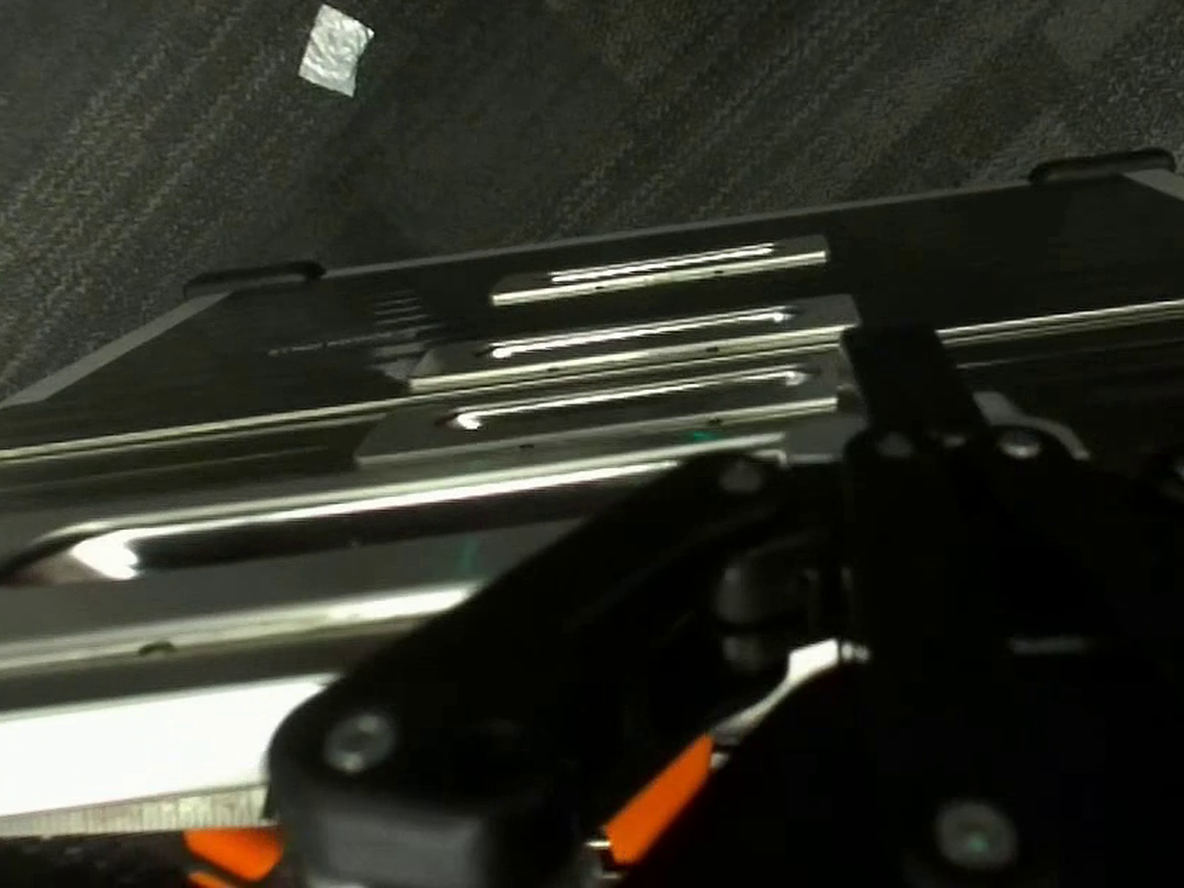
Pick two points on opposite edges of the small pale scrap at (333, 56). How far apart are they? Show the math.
Physical span ≈ 6.6 cm
Edges: (324, 87), (346, 16)
Span in the image = √((346 - 324)² + (87 - 16)²) = 74 px
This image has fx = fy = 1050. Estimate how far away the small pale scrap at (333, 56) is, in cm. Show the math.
Depth = focal length · physical span / span in the image = 1050 · 6.6 / 74 = 93.6 cm
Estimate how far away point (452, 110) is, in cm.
94.7
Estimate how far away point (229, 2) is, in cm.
92.7
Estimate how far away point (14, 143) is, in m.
0.976
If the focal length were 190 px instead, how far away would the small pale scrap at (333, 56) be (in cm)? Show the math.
Depth = focal length · physical span / span in the image = 190 · 6.6 / 74 = 16.9 cm
